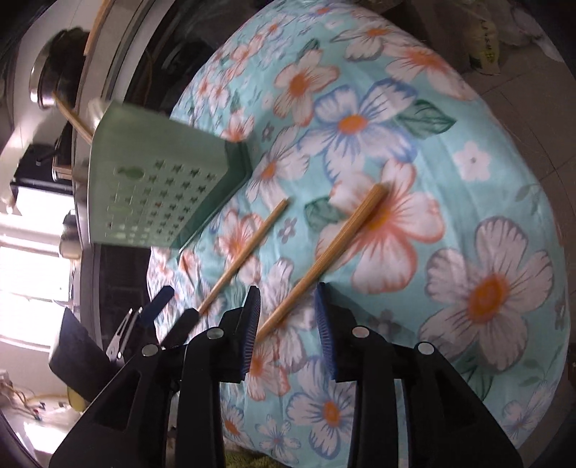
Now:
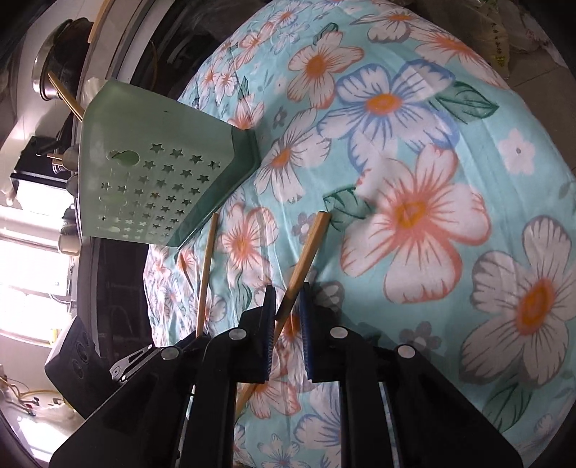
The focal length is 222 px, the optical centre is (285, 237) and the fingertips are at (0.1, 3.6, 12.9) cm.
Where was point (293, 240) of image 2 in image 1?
[277, 240]
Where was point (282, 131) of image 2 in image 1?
[270, 145]
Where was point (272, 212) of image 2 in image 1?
[263, 218]
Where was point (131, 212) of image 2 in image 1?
[136, 220]
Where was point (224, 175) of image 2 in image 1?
[220, 185]
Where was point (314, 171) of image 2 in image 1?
[296, 183]
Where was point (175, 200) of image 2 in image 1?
[176, 208]
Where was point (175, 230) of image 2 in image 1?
[177, 234]
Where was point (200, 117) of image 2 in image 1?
[197, 135]
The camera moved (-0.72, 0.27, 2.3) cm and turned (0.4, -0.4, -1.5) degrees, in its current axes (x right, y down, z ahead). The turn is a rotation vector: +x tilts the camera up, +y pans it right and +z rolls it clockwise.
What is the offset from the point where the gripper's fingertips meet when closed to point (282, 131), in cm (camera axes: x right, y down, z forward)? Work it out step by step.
In image 1: (270, 145)
Lens distortion: too large to triangulate
Depth by eye ~ 15.0 cm
Right of the camera ~ -0.2 cm
Down from the camera ~ -7.8 cm
From the fingertips = (right, down, depth) - fingertips = (-0.2, -7.8, 15.0) - (0.1, 3.6, 12.9) = (-0.3, -11.4, 2.1) cm
Would closing now pinch that exact spot? no
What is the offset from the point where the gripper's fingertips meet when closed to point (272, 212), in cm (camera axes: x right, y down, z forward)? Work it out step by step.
In image 1: (263, 218)
Lens distortion: small
Without the rotation = (263, 218) rotated by (-0.4, 0.4, 1.5) degrees = (265, 219)
Shift in x = 265 - 272 = -7 px, too small to triangulate
Depth by eye ~ 14.7 cm
Right of the camera = (x - centre x) * depth / focal length = (272 - 285) * 14.7 / 222 = -0.9 cm
Down from the camera = (y - centre y) * depth / focal length = (212 - 237) * 14.7 / 222 = -1.7 cm
From the fingertips = (right, down, depth) - fingertips = (-0.9, -1.7, 14.7) - (0.1, 3.6, 12.9) = (-1.0, -5.3, 1.8) cm
Would closing now pinch that exact spot? no
